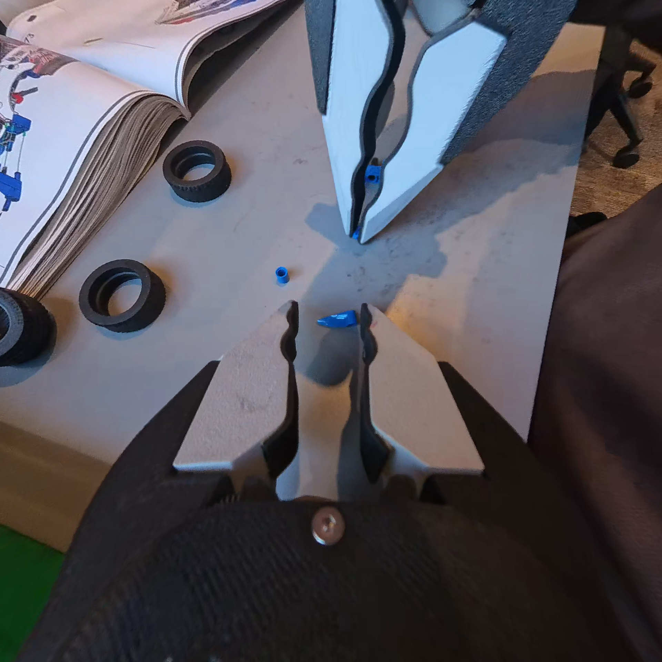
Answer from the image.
**Question:** I'm trying to figure out how much farther back the blue wedge at (337, 318) is than the spot at (351, 42). Any idea? (in cm) Reply in plain English.
**Answer:** The blue wedge at (337, 318) sits deeper in the scene than the spot at (351, 42), by 4.9 cm.

**Question:** Under 7.1 cm from the camera, the open manual at (89, 107)? Write 1 for yes and 0 for no.
**Answer:** 0

**Question:** Please tell me the depth of the spot at (464, 382) as seen from the camera. (in cm) Reply in plain English.
**Answer:** In camera coordinates, the spot at (464, 382) has a depth of 8.6 cm.

**Question:** Distance of the spot at (132, 62) from the lens? (in cm) Reply in plain English.
**Answer:** The z-distance from the camera to the spot at (132, 62) is 20.8 cm.

**Question:** If I'm looking through this camera, how far away is the counter at (251, 200)? (in cm) Reply in plain English.
**Answer:** From the viewpoint of this photo, the counter at (251, 200) is 19.5 cm away.

**Question:** Depth to the spot at (582, 413), please. (in cm) Reply in plain English.
**Answer:** The camera is separated from the spot at (582, 413) by 12.7 cm.

